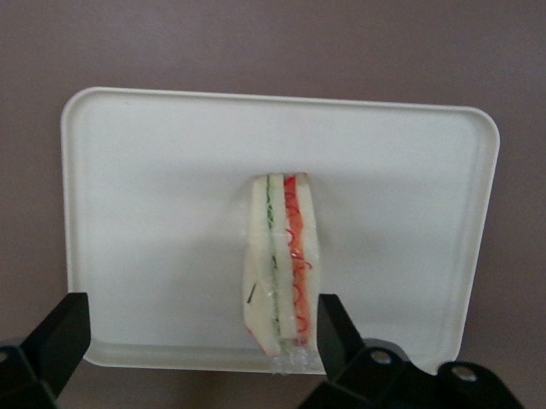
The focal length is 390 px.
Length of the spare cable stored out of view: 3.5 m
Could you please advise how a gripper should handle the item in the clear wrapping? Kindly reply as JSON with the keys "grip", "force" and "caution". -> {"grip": "close the fingers on its two long sides", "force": "gentle", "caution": "avoid squashing it or tearing the wrapping"}
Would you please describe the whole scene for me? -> A wrapped sandwich with layers of white, green and red lies on a white rectangular tray with rounded corners. The tray rests on a plain brownish surface. Two black gripper fingers reach in from the bottom of the view.
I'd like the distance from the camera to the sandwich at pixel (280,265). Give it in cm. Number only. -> 30
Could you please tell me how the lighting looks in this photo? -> Rather dim, with soft shadows
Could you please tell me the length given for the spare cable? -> 3.5 m
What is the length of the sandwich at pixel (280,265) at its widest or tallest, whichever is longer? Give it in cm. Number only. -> 15
